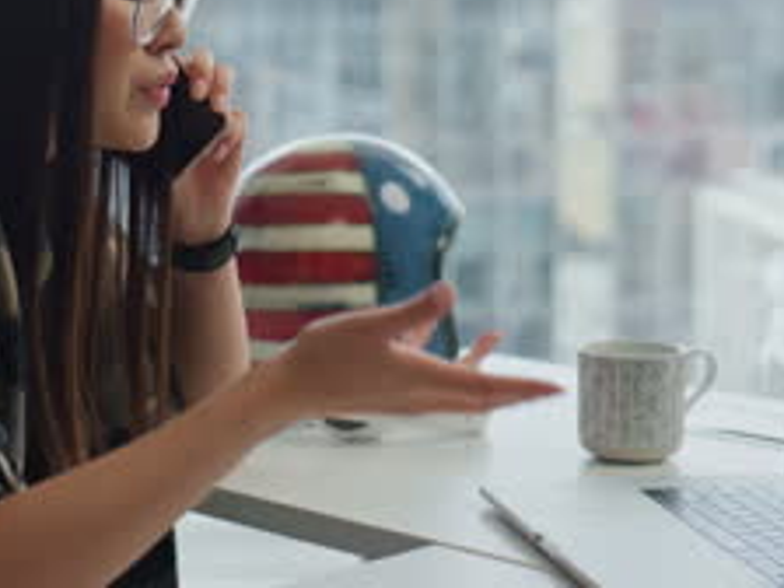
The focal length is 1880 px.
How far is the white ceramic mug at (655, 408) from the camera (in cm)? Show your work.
Endpoints: (576, 374), (717, 374)
Real size ≈ 11.9 cm
Apparent size = 717 − 576 = 141 px
Depth = focal length × real size / apparent size = 1880 × 11.9 / 141 = 158.7 cm
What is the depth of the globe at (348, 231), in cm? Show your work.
Endpoints: (235, 221), (462, 221)
Real size ≈ 20.6 cm
Apparent size = 462 − 235 = 227 px
Depth = focal length × real size / apparent size = 1880 × 20.6 / 227 = 170.6 cm
